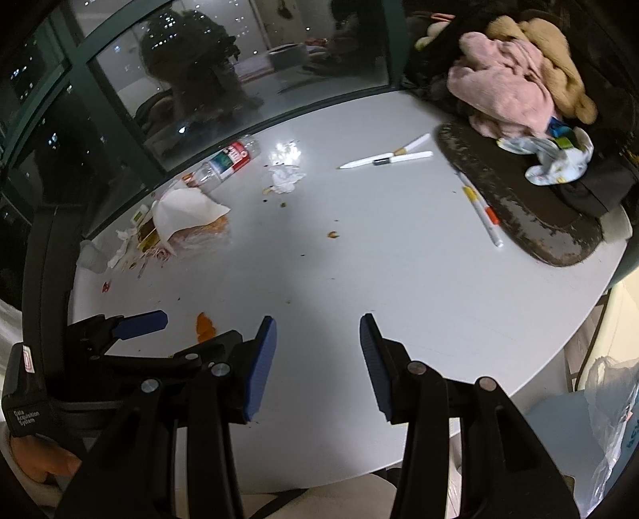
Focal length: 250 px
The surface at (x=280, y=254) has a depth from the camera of 38.5 centimetres.
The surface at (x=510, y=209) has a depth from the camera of 28.9 centimetres.
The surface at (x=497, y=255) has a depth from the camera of 29.4 centimetres.
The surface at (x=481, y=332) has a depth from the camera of 25.1 centimetres.
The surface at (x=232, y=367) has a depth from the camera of 7.9 centimetres.
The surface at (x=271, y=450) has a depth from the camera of 23.7 centimetres.
